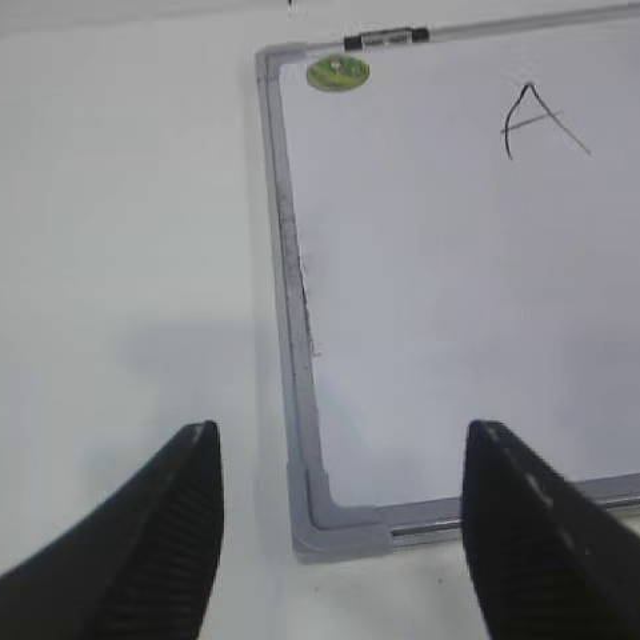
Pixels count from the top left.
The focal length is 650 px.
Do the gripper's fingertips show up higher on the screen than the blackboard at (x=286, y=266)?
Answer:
no
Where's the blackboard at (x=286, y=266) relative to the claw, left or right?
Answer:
left
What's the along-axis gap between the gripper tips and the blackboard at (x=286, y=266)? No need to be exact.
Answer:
about 12 inches
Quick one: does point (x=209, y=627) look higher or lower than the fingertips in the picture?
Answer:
lower
